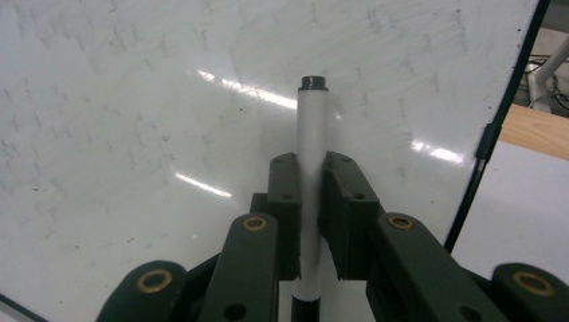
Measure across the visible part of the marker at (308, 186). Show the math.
Actual size: about 7.0 cm
Endpoints: (303, 299), (314, 75)
Size in pixels = sqrt((314 - 303)^2 + (299 - 75)^2) = 224 px
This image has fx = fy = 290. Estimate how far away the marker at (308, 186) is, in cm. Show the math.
Depth = focal length * actual size / size in pixels = 290 * 7.0 / 224 = 9.1 cm
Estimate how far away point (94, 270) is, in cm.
13.4
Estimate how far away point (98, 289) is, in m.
0.133
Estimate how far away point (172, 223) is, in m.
0.125
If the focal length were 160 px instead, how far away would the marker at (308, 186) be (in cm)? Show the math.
Depth = focal length * actual size / size in pixels = 160 * 7.0 / 224 = 5.0 cm
